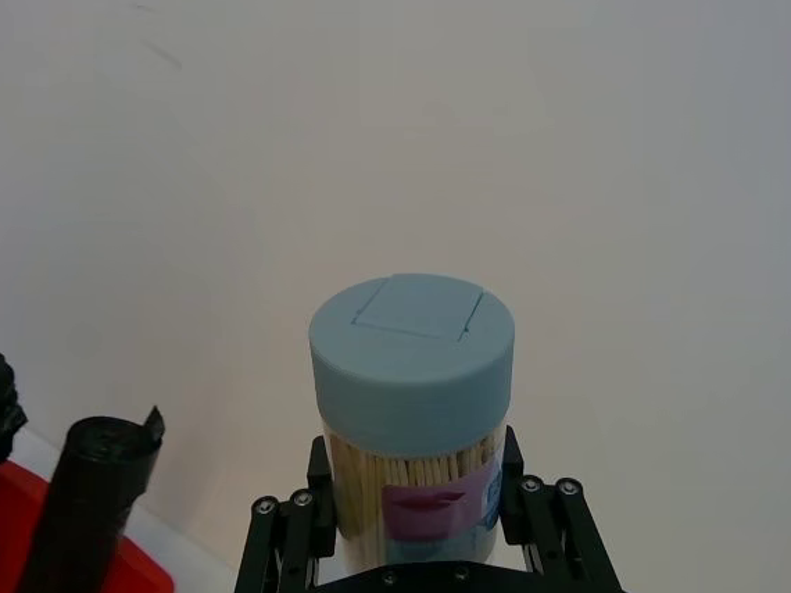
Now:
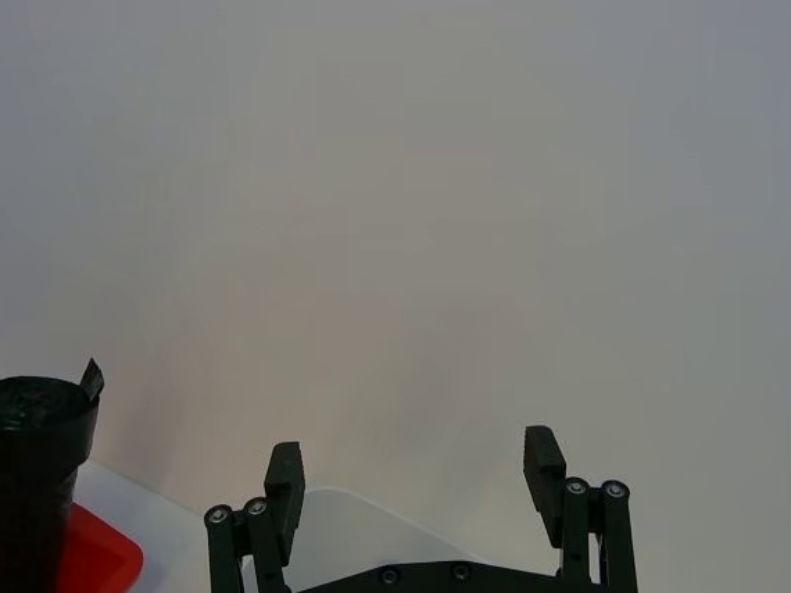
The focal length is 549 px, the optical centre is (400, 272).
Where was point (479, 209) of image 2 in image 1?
hidden
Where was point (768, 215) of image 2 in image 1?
[733, 337]
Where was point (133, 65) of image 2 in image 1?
[217, 164]
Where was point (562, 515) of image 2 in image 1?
on the gripper
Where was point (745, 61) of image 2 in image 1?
[714, 212]
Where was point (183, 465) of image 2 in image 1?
[210, 509]
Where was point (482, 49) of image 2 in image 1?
[503, 181]
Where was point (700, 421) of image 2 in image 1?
[674, 511]
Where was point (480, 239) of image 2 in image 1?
hidden
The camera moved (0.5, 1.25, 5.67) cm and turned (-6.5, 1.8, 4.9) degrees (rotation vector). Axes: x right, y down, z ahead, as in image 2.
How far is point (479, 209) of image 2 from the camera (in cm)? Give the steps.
Same point in image 1: hidden, so can't triangulate
Estimated depth: about 28.9 cm
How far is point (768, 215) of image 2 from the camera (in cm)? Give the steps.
Same point in image 1: (733, 337)
Lens distortion: small
Corrected for the turn = (733, 337) rotated by (6.5, -1.8, -4.9) degrees = (710, 247)
Disparity in x = 710 - 768 = -58 px
Pixels from centre = 710 - 400 = 310 px
Depth = (focal length * move right - pixels from centre * move ahead) / disparity = (549 * 0.5 - 310 * 5.67) / (-58) = (274.5 - 1757.7) / (-58) = -1483.2 / (-58) = 25.6 cm
